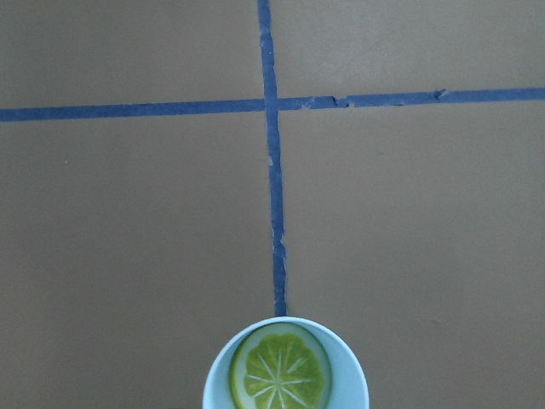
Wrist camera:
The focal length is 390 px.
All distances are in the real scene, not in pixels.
The straight-line distance between point column 465, row 333 and point column 340, row 201 is 12.6 centimetres.
Out of point column 341, row 354 and point column 148, row 279, closest to the camera is point column 341, row 354.
The distance from the camera to point column 65, row 123 is 29.2 centimetres.
The 3D distance between point column 65, row 123 and point column 341, row 354 comes to 25.1 centimetres.
The camera's distance to point column 340, row 201 comes out to 28.8 centimetres.
Of point column 154, row 394 and point column 315, row 71, the one in front from the camera's view is point column 154, row 394.
The camera is separated from point column 465, row 333 by 27.4 centimetres.
Measured point to point, point column 154, row 394 and point column 315, row 71 are 25.9 centimetres apart.
